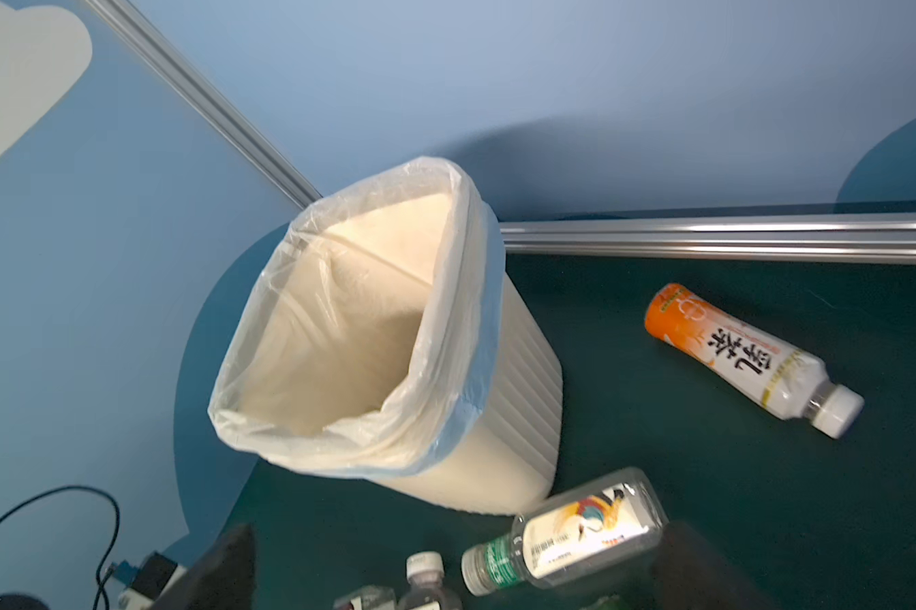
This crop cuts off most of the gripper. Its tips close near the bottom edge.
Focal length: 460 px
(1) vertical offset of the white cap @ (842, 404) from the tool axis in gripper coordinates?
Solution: Down 14.7 cm.
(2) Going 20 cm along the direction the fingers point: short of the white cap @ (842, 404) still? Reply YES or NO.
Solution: YES.
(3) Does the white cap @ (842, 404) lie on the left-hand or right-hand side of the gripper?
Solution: right
